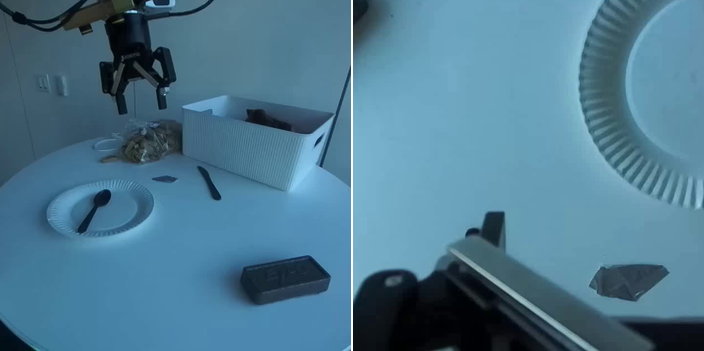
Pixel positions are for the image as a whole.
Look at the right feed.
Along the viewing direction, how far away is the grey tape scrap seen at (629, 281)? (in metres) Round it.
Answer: Around 0.39 m.
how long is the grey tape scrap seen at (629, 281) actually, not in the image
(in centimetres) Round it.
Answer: Around 6 cm.
